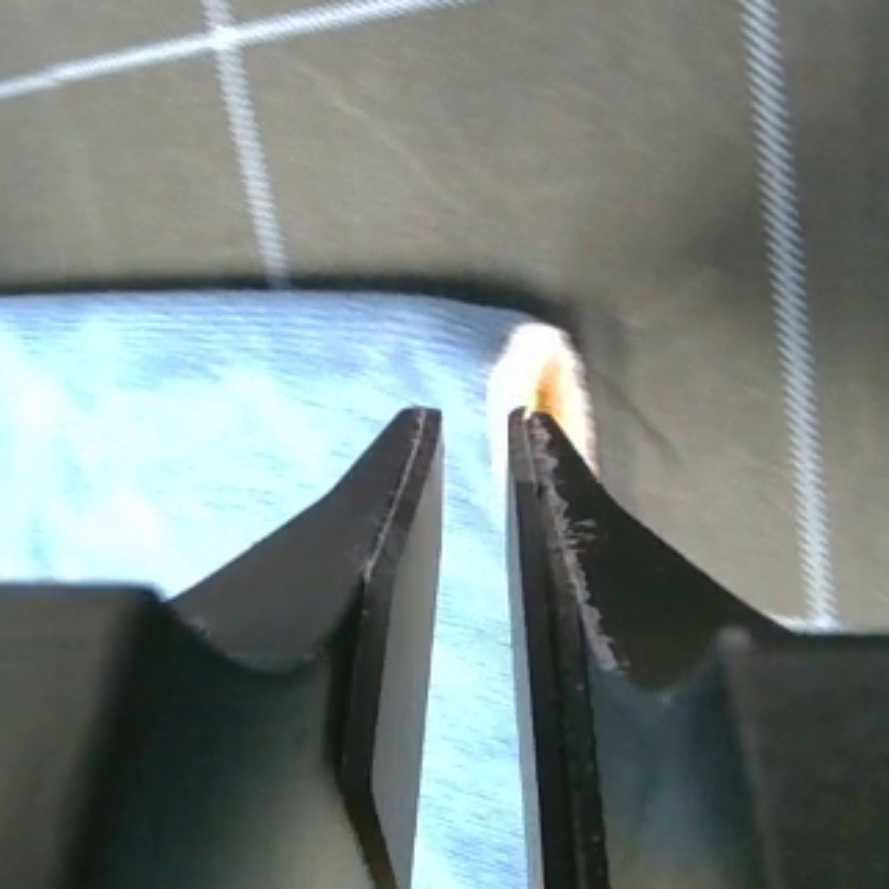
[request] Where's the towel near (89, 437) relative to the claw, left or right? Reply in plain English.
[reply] Should be left.
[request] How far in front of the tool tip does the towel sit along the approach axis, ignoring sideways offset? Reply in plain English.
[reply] Roughly 6.1 centimetres.
